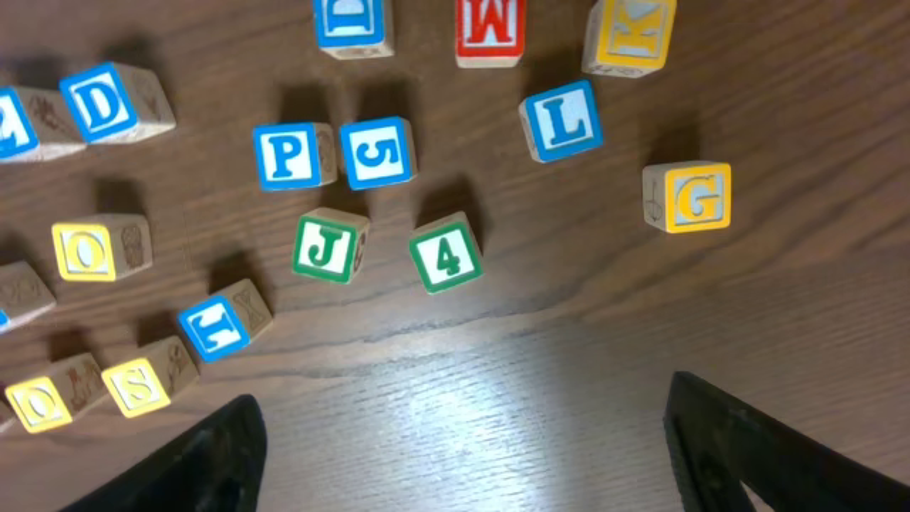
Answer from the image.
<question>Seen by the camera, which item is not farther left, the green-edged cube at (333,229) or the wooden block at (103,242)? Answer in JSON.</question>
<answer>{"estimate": "the green-edged cube"}</answer>
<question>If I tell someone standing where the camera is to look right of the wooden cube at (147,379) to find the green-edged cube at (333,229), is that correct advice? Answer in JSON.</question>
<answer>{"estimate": "yes"}</answer>
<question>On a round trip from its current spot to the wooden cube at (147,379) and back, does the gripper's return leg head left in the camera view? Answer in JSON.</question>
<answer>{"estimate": "no"}</answer>
